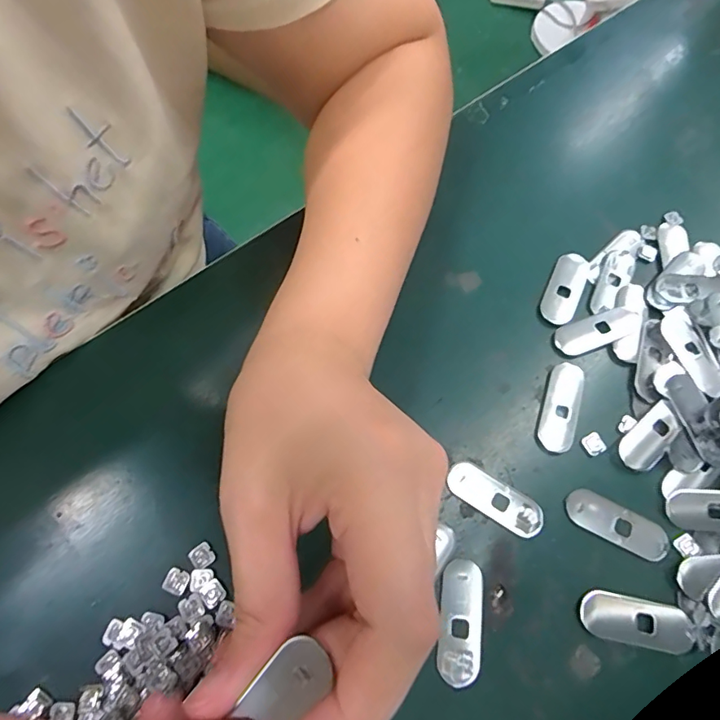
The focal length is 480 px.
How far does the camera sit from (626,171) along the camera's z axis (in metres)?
0.33

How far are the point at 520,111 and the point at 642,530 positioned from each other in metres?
0.28

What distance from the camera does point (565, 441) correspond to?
25.0cm

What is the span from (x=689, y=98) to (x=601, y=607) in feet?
1.17

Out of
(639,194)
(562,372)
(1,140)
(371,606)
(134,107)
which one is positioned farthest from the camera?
(639,194)

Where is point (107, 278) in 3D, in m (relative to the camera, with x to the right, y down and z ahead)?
(-0.129, -0.041, 0.244)

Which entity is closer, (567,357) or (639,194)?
(567,357)

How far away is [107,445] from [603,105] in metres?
0.42

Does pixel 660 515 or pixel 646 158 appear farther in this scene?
pixel 646 158

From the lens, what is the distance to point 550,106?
0.35m

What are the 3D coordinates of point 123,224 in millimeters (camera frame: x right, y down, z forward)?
(-112, -64, 227)

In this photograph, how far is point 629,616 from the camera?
218mm

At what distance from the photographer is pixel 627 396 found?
0.26 m

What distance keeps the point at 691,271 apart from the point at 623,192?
0.230 ft

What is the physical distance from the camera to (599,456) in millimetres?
249

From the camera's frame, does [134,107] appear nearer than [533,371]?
Yes

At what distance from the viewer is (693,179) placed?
32.5 cm

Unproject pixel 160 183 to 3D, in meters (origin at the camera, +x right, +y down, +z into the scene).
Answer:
(-0.096, -0.085, 0.232)

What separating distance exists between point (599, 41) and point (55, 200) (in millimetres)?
397

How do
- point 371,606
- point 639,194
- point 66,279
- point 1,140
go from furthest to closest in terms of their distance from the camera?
point 639,194 → point 66,279 → point 1,140 → point 371,606

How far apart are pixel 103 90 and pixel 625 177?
0.31 meters

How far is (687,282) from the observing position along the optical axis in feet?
0.93

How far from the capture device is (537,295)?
11.16 inches
